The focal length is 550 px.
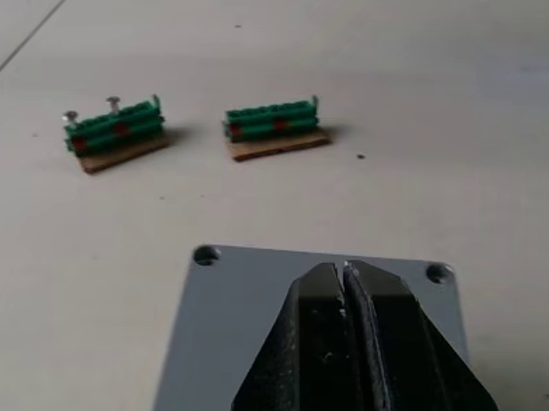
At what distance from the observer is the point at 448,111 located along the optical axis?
305mm

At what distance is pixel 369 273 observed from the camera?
85mm

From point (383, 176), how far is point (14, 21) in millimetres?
274

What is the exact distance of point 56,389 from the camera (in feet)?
0.624

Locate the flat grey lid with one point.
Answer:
(262, 323)

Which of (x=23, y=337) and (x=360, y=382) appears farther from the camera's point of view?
(x=23, y=337)

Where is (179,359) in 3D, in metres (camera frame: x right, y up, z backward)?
(-0.023, -0.039, -0.136)

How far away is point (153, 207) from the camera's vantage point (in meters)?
0.253

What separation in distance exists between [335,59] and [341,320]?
290 mm

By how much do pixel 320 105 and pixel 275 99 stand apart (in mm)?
25

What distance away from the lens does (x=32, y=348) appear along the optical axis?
0.201 meters

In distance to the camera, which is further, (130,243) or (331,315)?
(130,243)

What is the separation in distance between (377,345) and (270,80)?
273 mm

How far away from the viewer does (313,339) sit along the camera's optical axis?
6.8 centimetres

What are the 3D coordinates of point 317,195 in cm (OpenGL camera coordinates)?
(2.0, 0.5, -25.9)

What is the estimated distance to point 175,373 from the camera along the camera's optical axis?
5.26 inches

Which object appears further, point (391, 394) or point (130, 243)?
point (130, 243)

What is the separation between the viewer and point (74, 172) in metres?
0.270
